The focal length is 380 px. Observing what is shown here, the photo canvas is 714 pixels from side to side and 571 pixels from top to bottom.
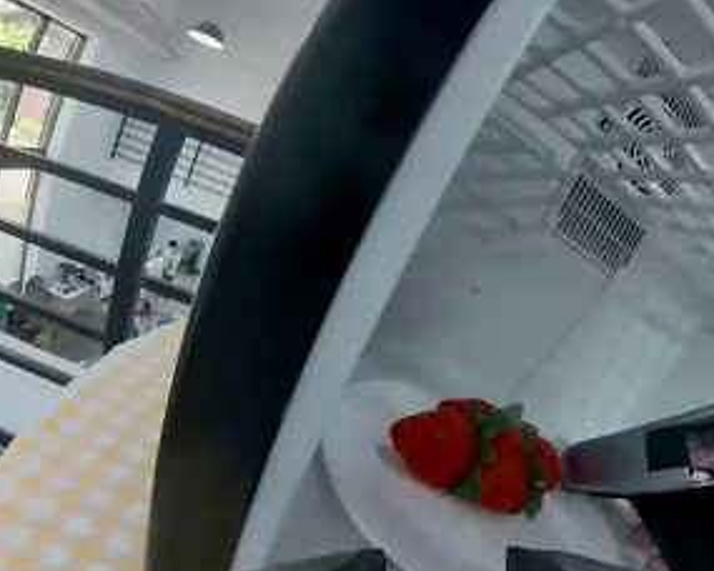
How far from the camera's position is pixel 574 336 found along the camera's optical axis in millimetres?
298

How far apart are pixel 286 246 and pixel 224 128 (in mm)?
903

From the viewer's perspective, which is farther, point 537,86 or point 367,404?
point 537,86

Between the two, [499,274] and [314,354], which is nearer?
[314,354]

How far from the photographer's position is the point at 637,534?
152 millimetres

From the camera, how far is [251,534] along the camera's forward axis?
7.7 cm

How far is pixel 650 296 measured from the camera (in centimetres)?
29.4

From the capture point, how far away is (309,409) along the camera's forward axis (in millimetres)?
70

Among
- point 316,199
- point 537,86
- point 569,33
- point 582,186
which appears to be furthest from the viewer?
point 582,186

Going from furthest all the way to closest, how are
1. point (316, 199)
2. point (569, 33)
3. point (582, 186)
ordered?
point (582, 186) > point (569, 33) > point (316, 199)

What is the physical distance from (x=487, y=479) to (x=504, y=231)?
0.649 ft

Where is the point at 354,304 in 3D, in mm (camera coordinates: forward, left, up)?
(66, 1, -3)

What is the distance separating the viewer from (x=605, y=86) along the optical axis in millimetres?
154

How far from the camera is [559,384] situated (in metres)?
0.307

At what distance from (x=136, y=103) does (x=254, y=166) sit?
3.215 ft

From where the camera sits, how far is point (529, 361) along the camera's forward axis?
0.984 feet

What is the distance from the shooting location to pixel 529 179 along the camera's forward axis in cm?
26.8

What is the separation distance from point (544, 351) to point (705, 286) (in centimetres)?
19.6

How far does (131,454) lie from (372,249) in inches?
8.19

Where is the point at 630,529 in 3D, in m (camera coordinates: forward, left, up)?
(0.157, -0.161, -0.144)

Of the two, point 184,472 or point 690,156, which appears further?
point 690,156

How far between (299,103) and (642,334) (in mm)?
382

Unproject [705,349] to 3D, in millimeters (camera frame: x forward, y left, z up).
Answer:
(277, -346, -50)
